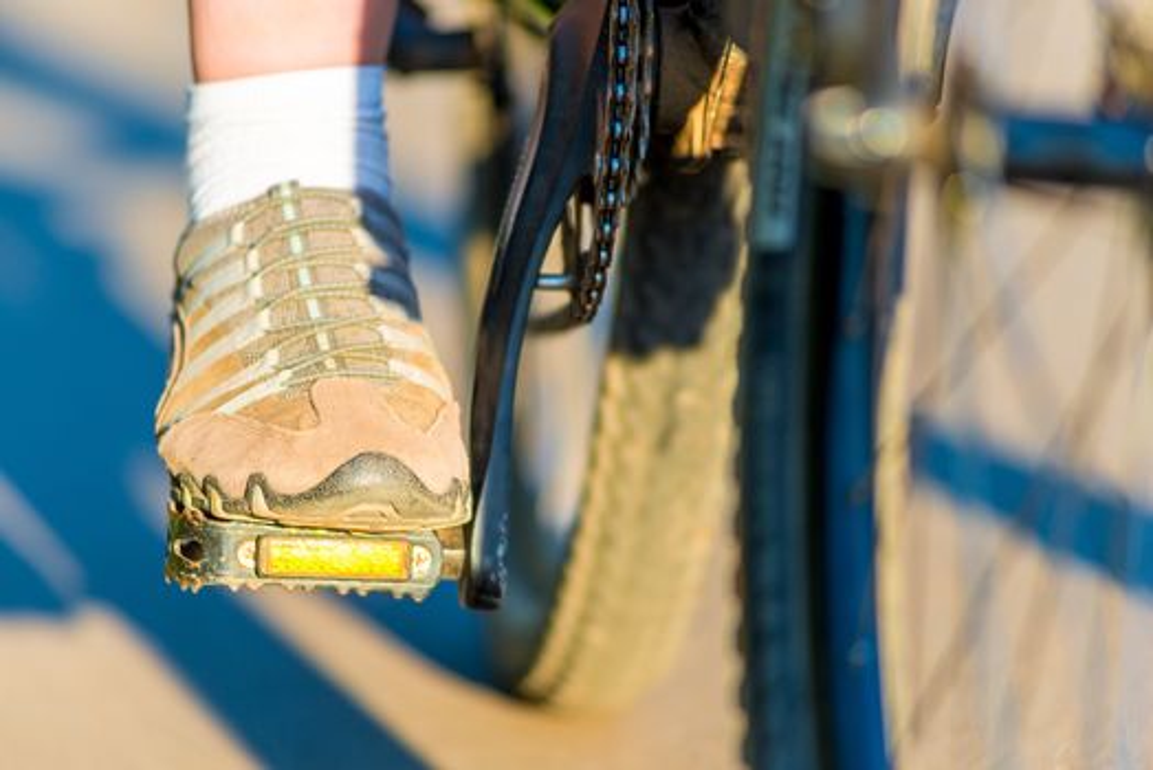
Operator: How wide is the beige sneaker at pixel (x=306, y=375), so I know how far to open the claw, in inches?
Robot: Close to 3.8 inches.
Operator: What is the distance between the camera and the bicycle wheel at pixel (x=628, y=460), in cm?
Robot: It's 147.7 centimeters away.
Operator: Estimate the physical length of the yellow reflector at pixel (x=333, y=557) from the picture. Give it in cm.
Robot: I'd guess 4.9 centimeters.
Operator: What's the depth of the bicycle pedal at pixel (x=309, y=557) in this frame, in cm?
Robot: 116.6 centimeters.
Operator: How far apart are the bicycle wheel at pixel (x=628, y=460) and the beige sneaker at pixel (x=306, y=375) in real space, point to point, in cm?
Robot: My estimate is 30.9 centimeters.
